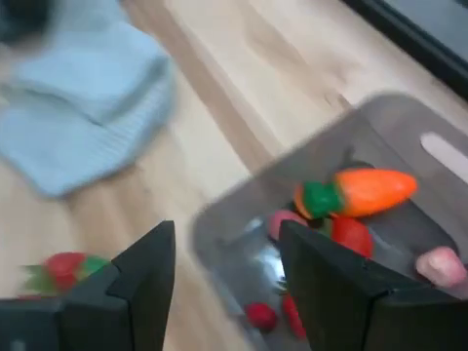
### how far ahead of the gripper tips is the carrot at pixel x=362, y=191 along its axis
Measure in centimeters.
About 13.3 cm.

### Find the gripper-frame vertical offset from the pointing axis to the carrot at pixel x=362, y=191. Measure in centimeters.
It's 4.1 cm down.

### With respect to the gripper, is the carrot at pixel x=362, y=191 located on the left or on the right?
My answer: right.

